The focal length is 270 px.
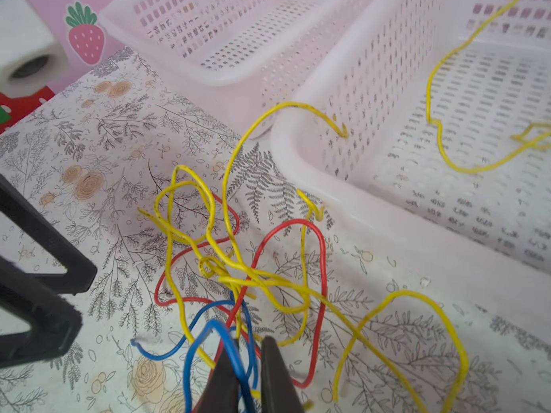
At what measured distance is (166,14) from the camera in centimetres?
34.6

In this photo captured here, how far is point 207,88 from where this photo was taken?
0.203m

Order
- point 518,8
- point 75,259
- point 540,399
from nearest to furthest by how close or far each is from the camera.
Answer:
1. point 75,259
2. point 540,399
3. point 518,8

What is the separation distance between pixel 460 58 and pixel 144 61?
1.485ft

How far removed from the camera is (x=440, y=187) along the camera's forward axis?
238mm

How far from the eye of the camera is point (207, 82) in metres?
0.196

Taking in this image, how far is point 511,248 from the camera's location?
0.207 metres

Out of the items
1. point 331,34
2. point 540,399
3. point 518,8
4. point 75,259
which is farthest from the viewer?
point 518,8

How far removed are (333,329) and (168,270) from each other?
0.140 m

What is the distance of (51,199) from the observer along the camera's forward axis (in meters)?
0.299

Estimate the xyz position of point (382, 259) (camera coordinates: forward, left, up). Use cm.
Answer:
(22.0, -8.2, -3.9)

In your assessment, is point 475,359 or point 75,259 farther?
point 475,359

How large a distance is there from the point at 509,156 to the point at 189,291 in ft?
0.954

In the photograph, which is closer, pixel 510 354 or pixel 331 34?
pixel 510 354

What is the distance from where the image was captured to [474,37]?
1.055 ft

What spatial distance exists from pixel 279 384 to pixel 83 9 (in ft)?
2.106

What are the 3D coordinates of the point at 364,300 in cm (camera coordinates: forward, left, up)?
(20.5, -6.4, -6.5)

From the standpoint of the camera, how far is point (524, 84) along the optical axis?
0.931 ft

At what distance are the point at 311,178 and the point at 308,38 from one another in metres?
0.144

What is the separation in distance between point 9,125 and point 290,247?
0.564 meters

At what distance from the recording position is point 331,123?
0.614ft

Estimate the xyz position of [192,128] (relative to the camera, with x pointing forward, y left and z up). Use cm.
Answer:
(32.8, 10.6, 9.3)

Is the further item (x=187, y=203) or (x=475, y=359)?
(x=187, y=203)
